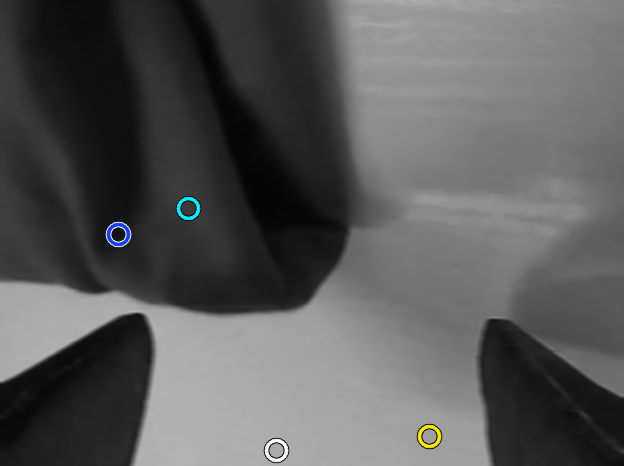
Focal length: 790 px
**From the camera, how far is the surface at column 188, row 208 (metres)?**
0.150 m

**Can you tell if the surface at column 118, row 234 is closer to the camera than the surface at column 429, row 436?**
yes

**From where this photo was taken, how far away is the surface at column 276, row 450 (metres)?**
0.216 m

